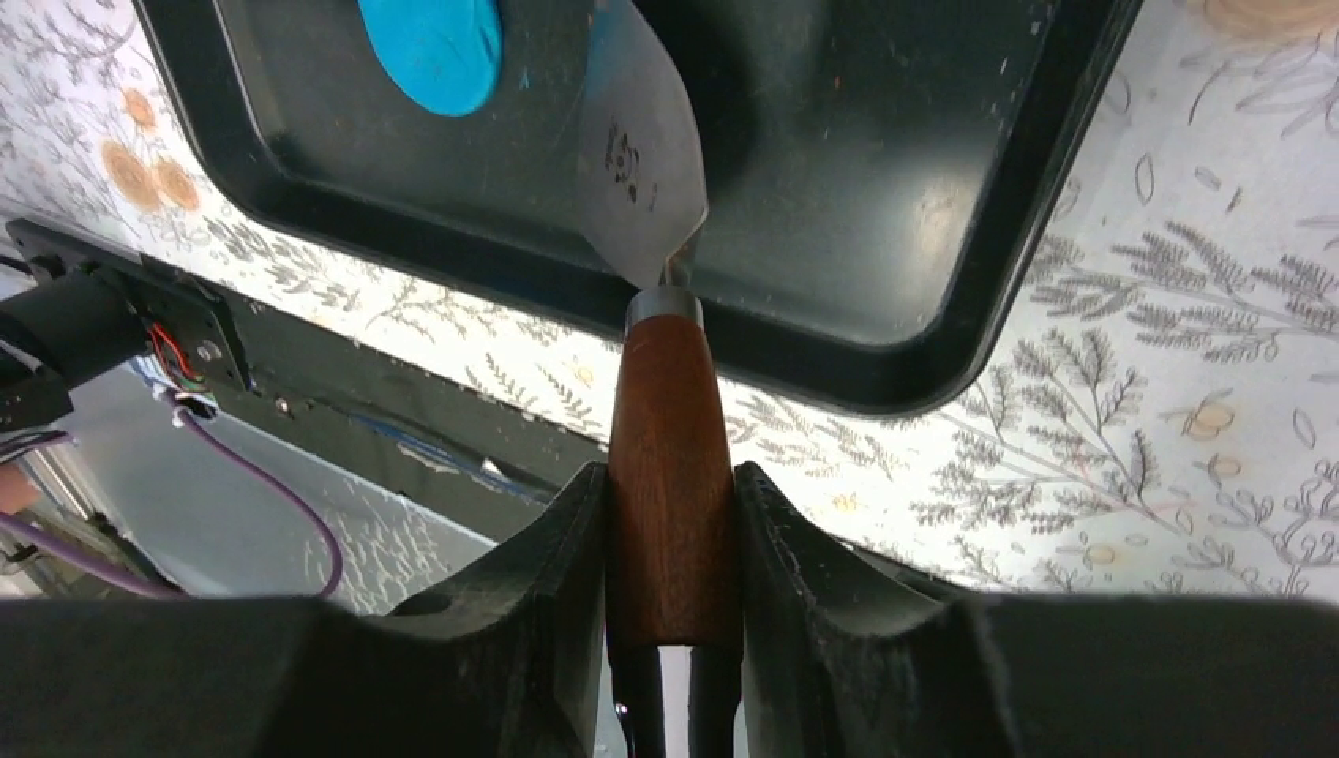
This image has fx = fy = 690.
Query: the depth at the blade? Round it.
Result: roughly 21 centimetres
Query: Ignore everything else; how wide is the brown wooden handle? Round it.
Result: roughly 2 centimetres
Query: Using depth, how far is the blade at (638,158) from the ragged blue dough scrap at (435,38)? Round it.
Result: roughly 10 centimetres
